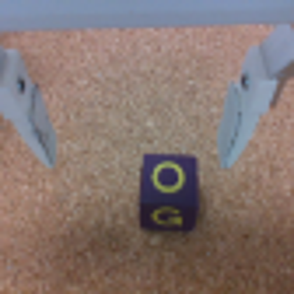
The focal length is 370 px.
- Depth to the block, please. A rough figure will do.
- 22 cm
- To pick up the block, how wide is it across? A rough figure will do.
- 3 cm
